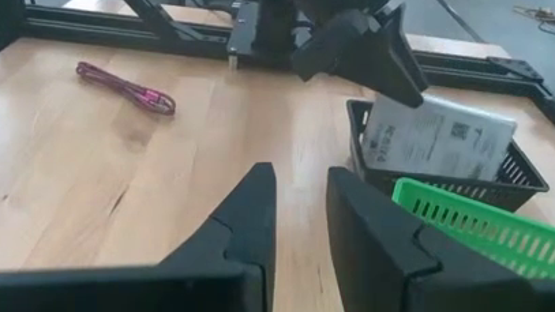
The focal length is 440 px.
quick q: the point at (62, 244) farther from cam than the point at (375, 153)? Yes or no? no
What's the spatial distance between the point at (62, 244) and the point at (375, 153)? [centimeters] approximately 26.8 cm
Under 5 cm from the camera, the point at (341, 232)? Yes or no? no
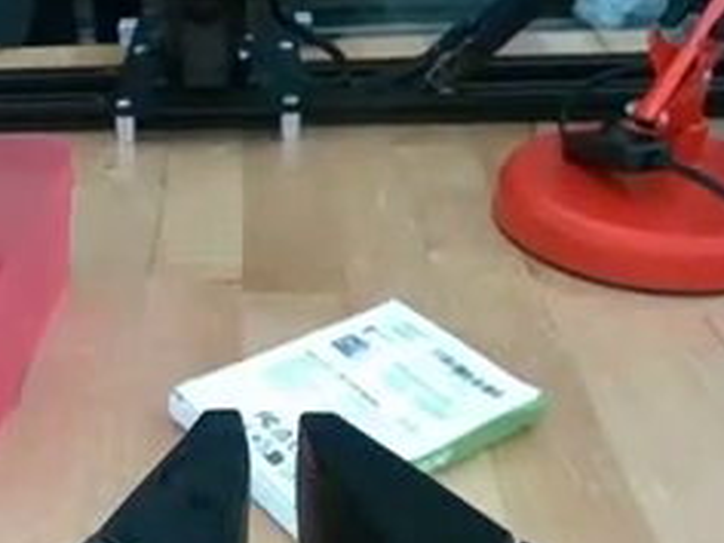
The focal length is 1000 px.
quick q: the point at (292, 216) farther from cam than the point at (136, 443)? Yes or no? yes
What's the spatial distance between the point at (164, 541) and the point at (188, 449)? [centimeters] approximately 2.1 cm
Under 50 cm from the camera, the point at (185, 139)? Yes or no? no
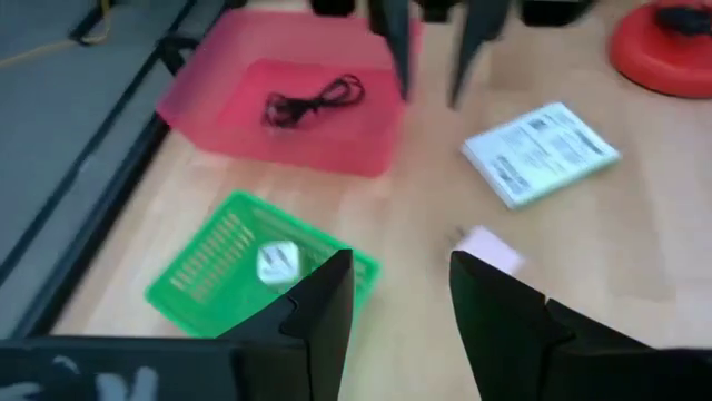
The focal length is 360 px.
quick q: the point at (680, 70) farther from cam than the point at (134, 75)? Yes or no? no
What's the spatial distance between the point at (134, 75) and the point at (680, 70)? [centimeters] approximately 223.2 cm
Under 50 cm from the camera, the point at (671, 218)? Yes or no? yes
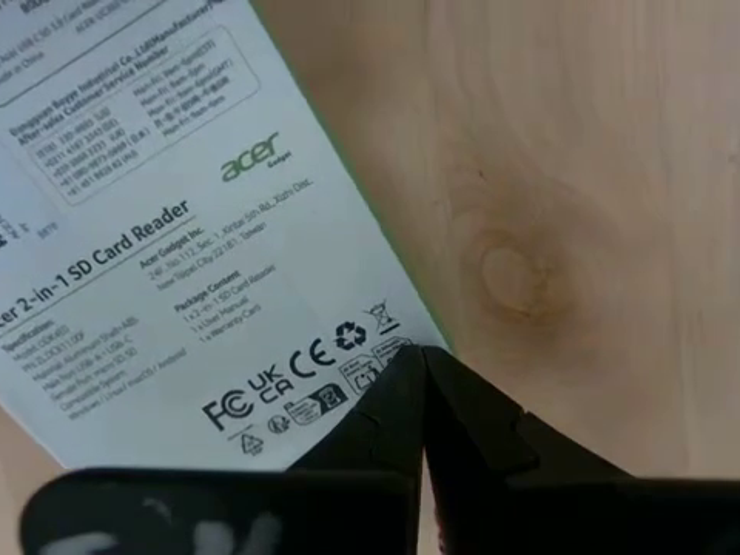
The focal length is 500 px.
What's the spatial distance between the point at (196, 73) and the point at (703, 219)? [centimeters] approximately 10.1 cm
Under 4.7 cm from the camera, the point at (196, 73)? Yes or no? no
